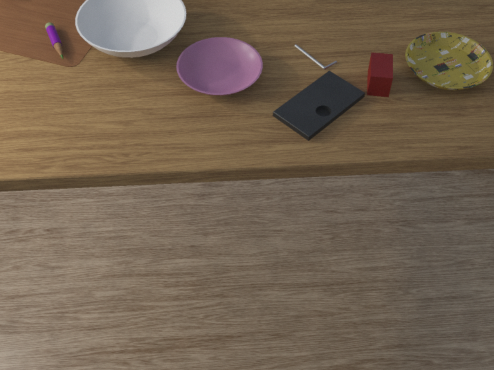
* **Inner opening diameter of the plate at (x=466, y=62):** 133 millimetres
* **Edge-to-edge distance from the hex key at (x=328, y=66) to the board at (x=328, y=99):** 12 millimetres
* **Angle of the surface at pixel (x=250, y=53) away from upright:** 44 degrees
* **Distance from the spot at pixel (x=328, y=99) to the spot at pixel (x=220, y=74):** 183 millimetres
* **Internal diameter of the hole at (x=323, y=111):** 24 millimetres
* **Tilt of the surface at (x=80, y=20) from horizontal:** 59 degrees
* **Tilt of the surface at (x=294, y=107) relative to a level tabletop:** 0 degrees
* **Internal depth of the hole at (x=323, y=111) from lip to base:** 9 millimetres
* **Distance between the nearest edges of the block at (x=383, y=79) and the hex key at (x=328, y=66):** 52 millimetres
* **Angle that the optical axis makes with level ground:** 51 degrees
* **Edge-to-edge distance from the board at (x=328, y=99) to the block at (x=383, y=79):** 6 millimetres
